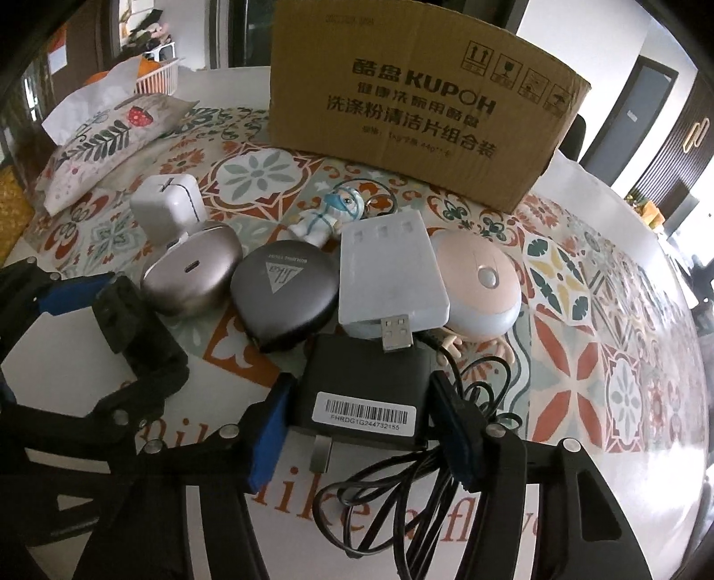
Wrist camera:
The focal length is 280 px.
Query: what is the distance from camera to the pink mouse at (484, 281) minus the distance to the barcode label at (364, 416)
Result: 0.038 metres
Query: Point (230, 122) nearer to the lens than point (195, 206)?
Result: no
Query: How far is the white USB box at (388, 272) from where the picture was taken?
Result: 0.128 metres
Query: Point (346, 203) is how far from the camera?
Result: 0.157 metres
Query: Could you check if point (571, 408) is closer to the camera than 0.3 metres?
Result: yes
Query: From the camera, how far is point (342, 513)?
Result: 0.099 metres
